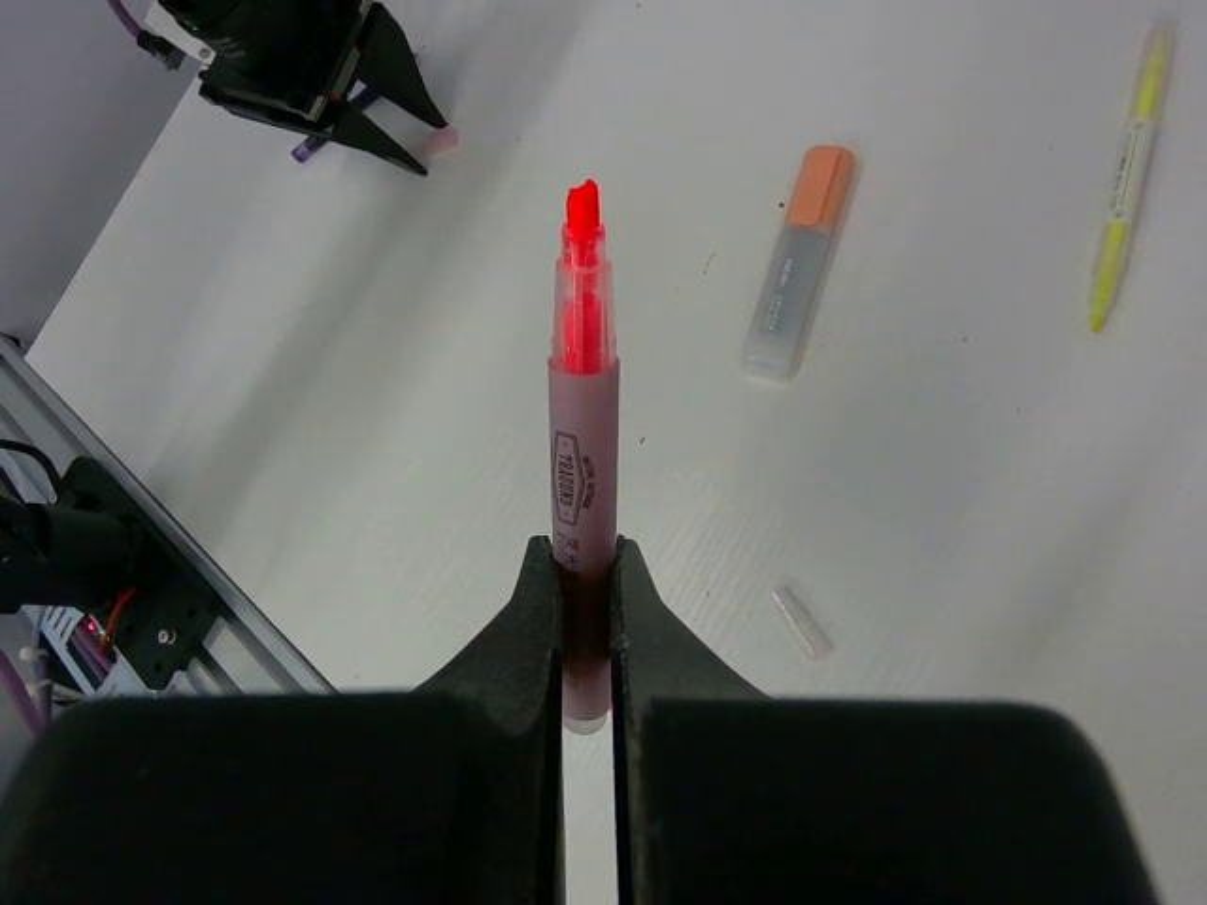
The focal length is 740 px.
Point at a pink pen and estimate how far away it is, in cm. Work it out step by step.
Location: (585, 366)
Edge pixels: (551, 456), (617, 456)
Size in pixels = 617 - 551 = 66 px
Actual size ≈ 1.0 cm
Distance from the camera = focal length * actual size / size in pixels = 740 * 1.0 / 66 = 11.2 cm
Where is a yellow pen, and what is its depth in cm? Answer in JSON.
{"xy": [1155, 66], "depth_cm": 31.2}
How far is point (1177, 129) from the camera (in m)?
0.304
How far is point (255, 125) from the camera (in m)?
0.567
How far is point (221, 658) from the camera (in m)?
0.447
